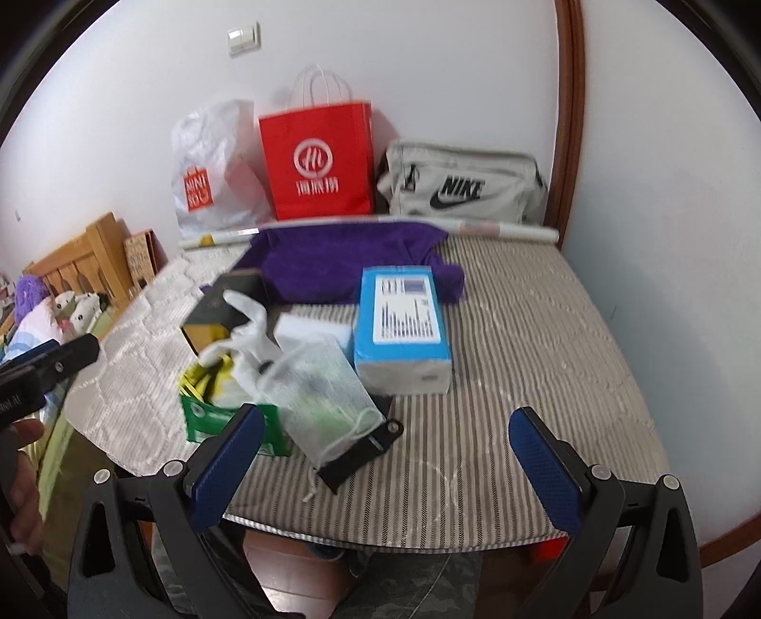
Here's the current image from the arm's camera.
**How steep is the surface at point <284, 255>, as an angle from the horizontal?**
about 3 degrees

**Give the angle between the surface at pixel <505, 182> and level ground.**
about 57 degrees

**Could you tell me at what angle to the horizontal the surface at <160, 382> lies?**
about 0 degrees

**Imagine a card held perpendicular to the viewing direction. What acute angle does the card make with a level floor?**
about 51 degrees

